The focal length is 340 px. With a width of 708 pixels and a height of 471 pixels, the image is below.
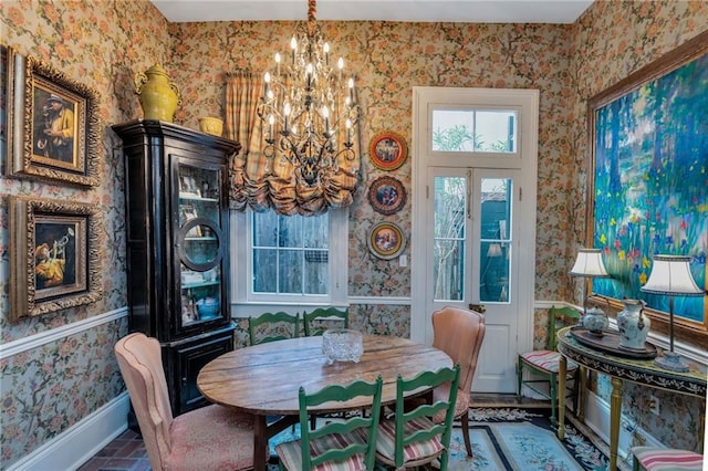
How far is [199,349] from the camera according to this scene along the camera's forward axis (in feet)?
8.80

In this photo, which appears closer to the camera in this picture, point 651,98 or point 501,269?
point 651,98

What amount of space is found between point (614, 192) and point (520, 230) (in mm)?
778

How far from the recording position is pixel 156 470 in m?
1.53

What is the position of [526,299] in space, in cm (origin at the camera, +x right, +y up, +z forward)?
(157, -58, 313)

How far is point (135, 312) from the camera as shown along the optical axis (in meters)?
2.59

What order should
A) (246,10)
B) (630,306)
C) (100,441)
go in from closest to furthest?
(630,306), (100,441), (246,10)

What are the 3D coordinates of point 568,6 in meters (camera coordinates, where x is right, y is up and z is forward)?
(1.75, 1.88, 2.82)

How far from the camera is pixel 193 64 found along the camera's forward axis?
3.19 meters

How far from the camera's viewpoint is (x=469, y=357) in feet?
7.16

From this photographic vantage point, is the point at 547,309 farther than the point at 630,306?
Yes

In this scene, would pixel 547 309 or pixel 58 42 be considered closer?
pixel 58 42

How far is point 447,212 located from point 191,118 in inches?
99.3

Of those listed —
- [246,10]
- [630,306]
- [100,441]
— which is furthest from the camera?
[246,10]

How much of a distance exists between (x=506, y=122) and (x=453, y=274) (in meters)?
1.48

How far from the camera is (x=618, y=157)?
2.46m

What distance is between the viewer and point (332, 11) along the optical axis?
295 centimetres

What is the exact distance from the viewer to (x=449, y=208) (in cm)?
315

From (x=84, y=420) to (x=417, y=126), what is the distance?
3.33 meters

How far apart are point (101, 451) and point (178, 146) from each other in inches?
85.5

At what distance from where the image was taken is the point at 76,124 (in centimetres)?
216

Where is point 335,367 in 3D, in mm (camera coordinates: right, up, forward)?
(-101, -733, 1906)

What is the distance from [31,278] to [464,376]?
2546 mm
